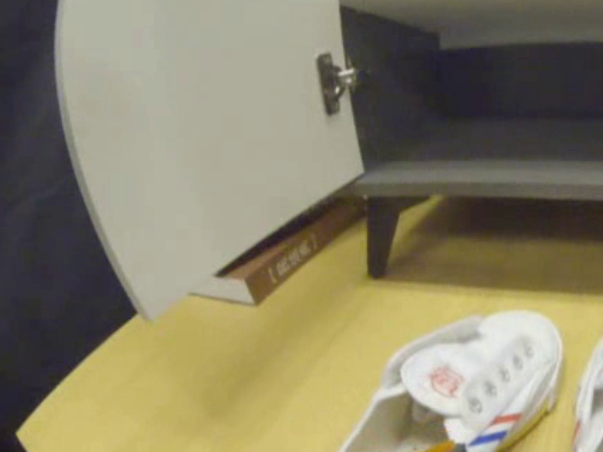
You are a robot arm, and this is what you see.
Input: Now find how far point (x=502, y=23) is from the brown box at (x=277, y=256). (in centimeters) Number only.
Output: 40.3
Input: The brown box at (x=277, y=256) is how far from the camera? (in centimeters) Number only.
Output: 53.3
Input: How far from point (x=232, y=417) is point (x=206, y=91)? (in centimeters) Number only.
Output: 27.3
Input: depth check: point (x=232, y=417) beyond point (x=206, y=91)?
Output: yes
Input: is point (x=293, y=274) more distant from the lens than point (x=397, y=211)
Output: yes
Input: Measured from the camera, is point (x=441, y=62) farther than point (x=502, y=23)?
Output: yes
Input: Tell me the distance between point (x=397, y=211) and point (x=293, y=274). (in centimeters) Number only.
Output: 17.7
